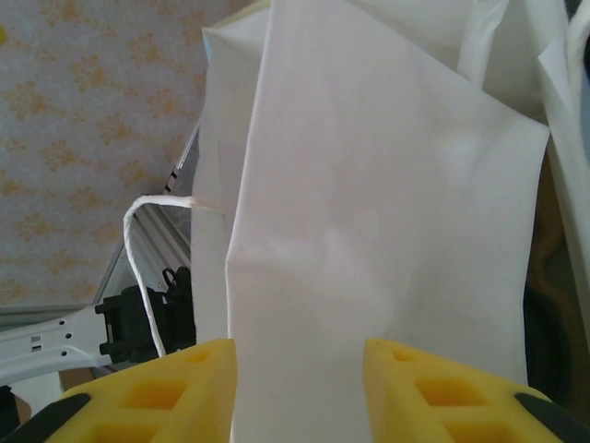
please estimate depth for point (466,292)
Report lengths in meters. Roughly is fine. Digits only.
0.16

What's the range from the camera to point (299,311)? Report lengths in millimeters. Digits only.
127

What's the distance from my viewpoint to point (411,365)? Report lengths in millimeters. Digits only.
74

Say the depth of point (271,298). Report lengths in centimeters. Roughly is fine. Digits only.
12

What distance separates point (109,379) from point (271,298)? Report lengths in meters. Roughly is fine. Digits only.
0.06

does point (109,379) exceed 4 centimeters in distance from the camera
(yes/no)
yes

